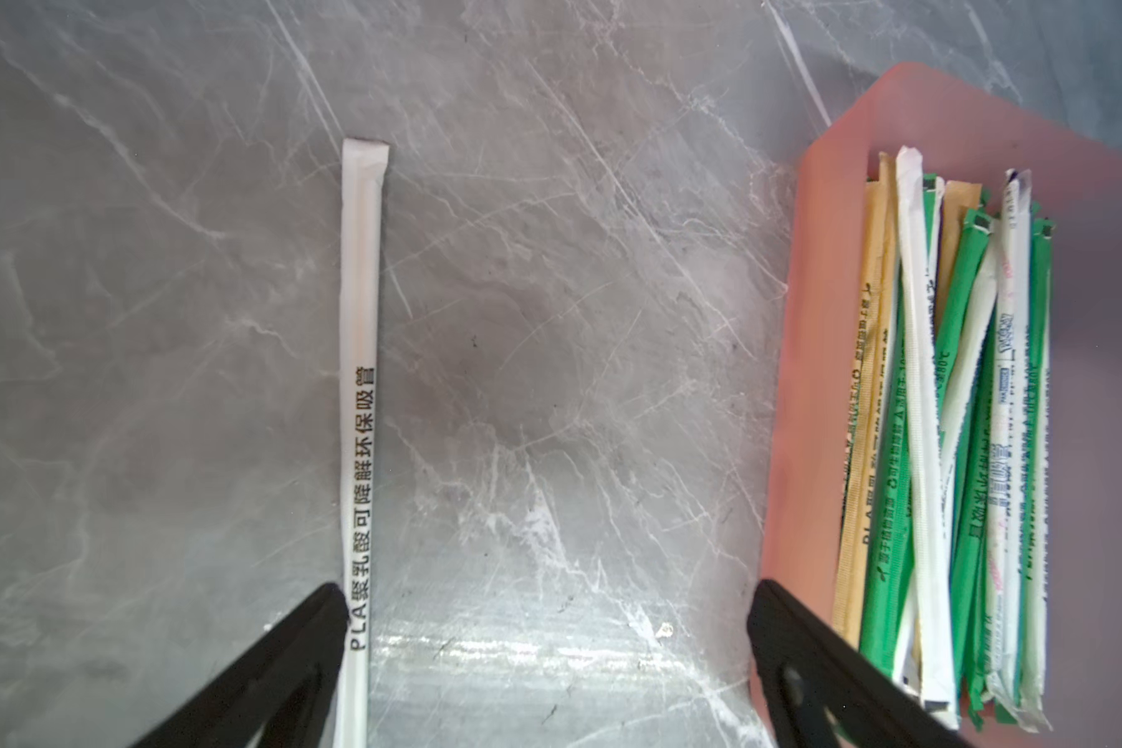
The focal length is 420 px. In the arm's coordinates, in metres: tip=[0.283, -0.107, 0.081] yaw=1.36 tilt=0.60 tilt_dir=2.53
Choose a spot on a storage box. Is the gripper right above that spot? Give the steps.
Storage box: at (973, 133)
Where the gripper would land: (508, 523)
Error right in the image ≈ 0.200 m
Error up in the image ≈ 0.153 m
Image right, in the arm's axes = (cos(yaw), sin(yaw)) = (cos(1.36), sin(1.36)) = (0.209, 0.978)
Image up, in the arm's axes = (-sin(yaw), cos(yaw)) = (-0.978, 0.209)
Move = error right * image right + error up * image up = 0.200 * (0.209, 0.978) + 0.153 * (-0.978, 0.209) = (-0.108, 0.228) m
New position = tip + move = (0.283, -0.107) + (-0.108, 0.228) = (0.175, 0.121) m
Distance to move = sqrt((-0.108)^2 + 0.228^2) = 0.252 m
Lined up (within 0.02 m)? 0.252 >= 0.02, so no
